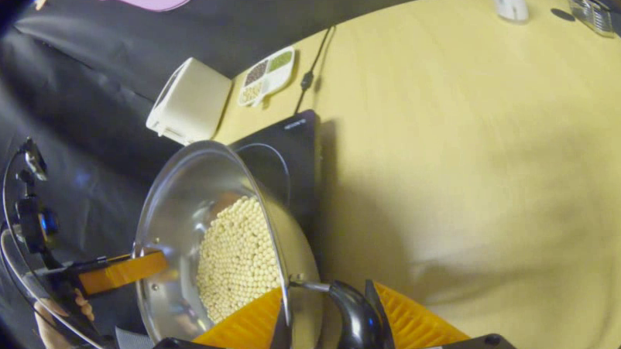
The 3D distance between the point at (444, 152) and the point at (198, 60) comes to sixty-three centimetres.
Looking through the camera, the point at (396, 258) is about twenty-four centimetres away.
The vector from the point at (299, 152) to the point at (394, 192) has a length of thirteen centimetres.
